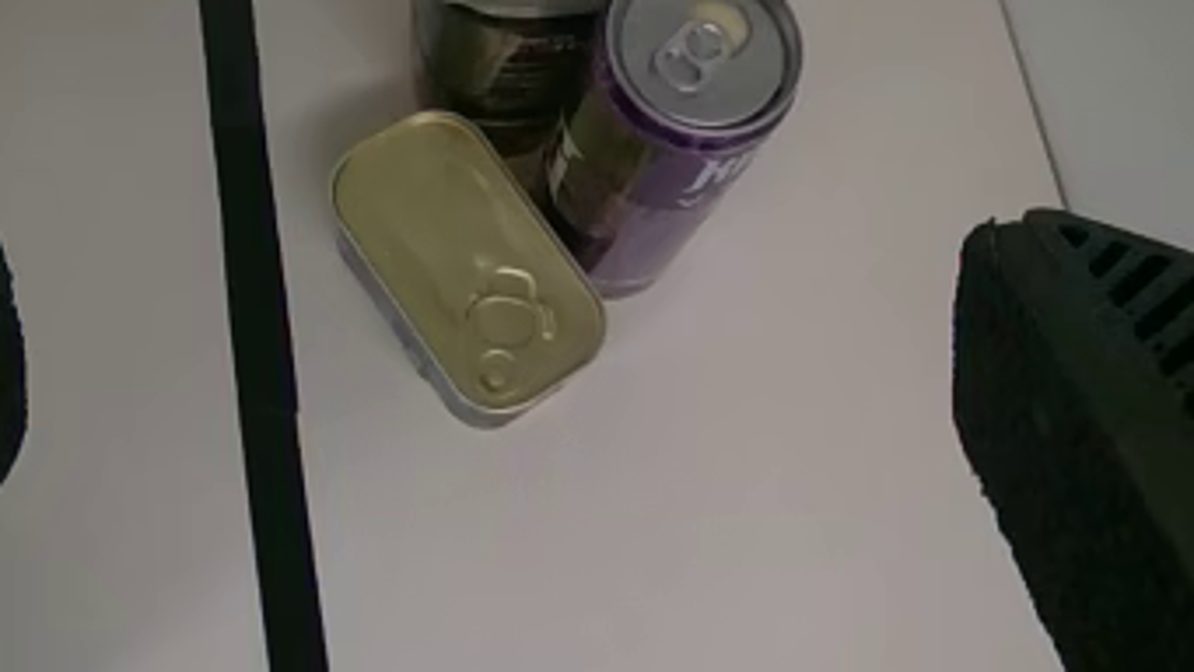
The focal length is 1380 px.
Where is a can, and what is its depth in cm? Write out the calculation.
Pixel: (698, 47)
Edge pixels: (593, 67), (737, 178)
Apparent size = √((737 - 593)² + (178 - 67)²) = 182 px
Real size ≈ 5.2 cm
Depth = focal length · real size / apparent size = 1380 · 5.2 / 182 = 39.4 cm
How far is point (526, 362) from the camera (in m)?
0.435
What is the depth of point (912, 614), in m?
0.473
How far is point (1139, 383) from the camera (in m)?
0.088
